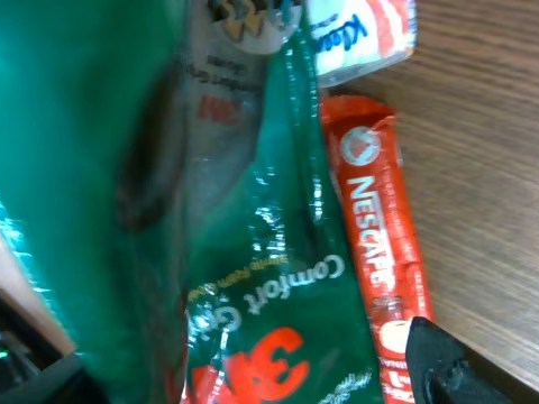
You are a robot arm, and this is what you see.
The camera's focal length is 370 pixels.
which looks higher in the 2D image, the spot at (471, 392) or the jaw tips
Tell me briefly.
In the 2D image, the jaw tips appear higher than the spot at (471, 392).
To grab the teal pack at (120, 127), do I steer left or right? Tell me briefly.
Horizontally, the teal pack at (120, 127) is offset from the gripper to the left.
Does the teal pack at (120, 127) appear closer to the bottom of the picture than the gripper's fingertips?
No.
